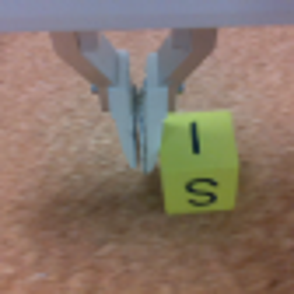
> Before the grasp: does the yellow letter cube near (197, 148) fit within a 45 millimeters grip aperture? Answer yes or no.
yes
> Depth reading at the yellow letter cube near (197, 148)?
164 millimeters
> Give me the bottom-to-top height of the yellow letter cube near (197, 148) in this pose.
36 millimeters
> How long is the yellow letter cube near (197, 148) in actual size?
47 millimeters
